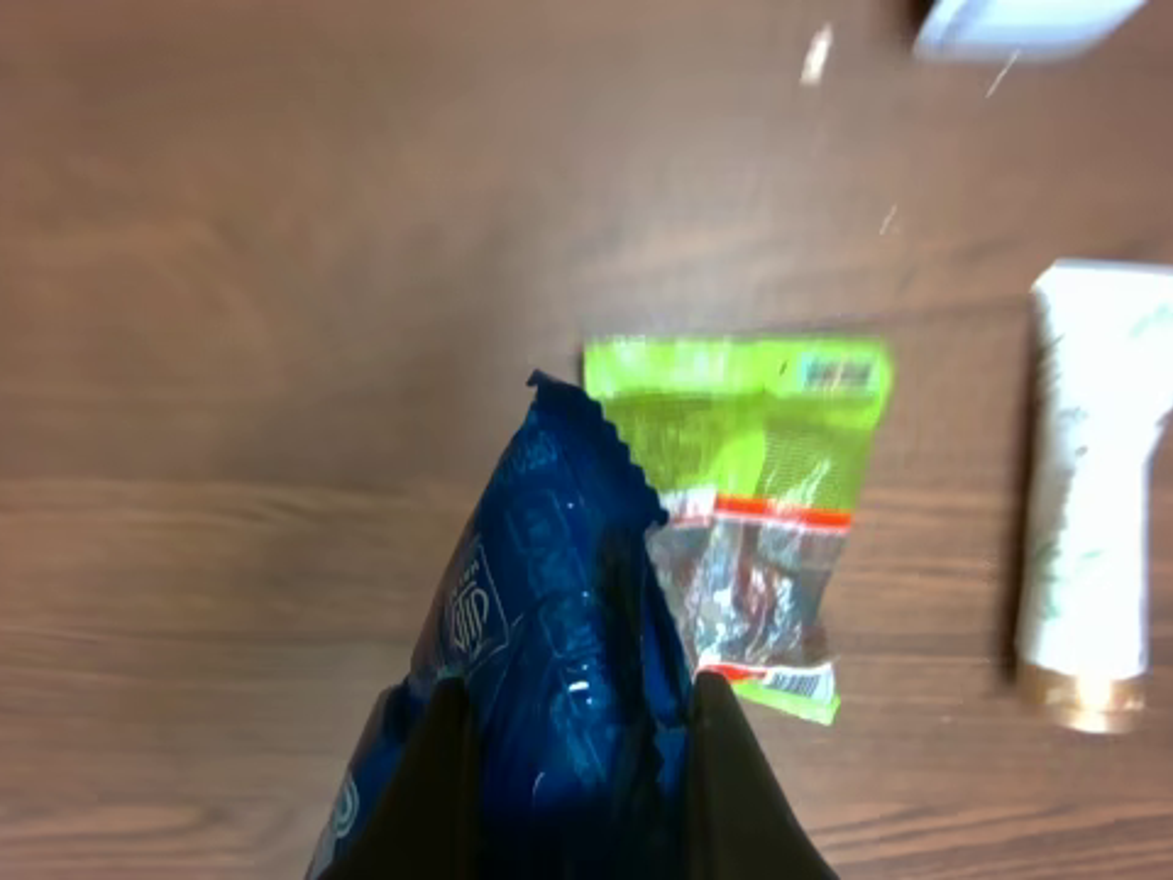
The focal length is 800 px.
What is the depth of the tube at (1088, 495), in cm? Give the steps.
Actual size ≈ 21.3 cm
Edge pixels: (1030, 703), (1153, 268)
Size in the image = √((1153 - 1030)² + (703 - 268)²) = 452 px
Depth = focal length · actual size / size in the image = 800 · 21.3 / 452 = 37.7 cm
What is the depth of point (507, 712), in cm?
8.0
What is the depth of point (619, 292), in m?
0.38
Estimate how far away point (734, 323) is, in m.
0.38
